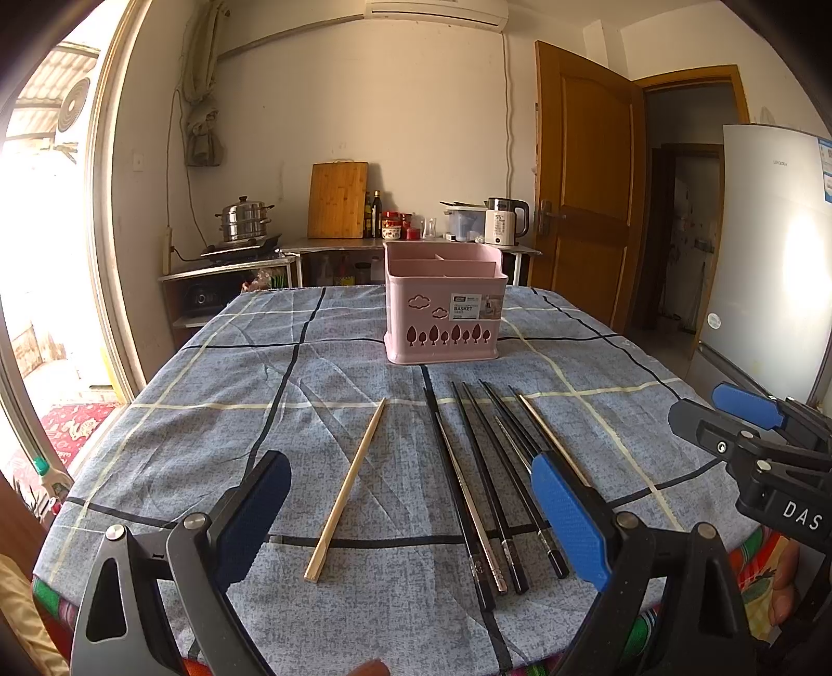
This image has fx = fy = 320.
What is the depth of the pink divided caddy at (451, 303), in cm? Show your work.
Physical size ≈ 14.3 cm
Edge pixels: (386, 303), (502, 303)
Size in the image = 502 - 386 = 116 px
Distance = focal length · physical size / size in the image = 320 · 14.3 / 116 = 39.4 cm
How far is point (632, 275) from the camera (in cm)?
157.8
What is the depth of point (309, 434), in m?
0.270
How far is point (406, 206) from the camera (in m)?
1.627
